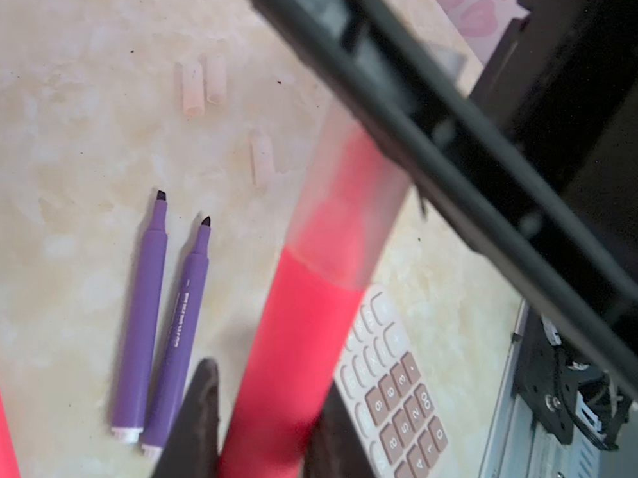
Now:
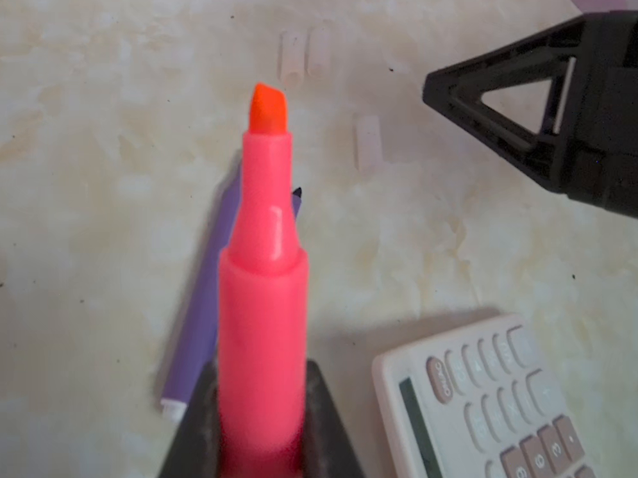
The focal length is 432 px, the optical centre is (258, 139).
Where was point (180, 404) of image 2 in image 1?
[130, 429]
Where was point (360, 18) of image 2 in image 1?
[250, 33]
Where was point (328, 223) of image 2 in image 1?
[234, 241]
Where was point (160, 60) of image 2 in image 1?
[67, 111]
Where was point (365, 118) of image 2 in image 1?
[260, 135]
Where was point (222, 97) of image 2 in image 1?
[131, 140]
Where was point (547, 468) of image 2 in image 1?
[396, 394]
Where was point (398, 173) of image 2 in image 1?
[288, 182]
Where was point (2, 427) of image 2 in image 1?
out of view
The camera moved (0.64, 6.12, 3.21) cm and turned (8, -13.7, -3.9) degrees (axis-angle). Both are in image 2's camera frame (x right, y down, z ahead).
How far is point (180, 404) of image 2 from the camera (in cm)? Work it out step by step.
Same point in image 1: (130, 429)
Lens distortion: small, but non-square pixels can throw off triangulation
Depth by eye: about 16.6 cm
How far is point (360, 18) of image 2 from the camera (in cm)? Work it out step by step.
Same point in image 1: (250, 33)
Lens distortion: small, but non-square pixels can throw off triangulation
Depth by eye: about 35.3 cm
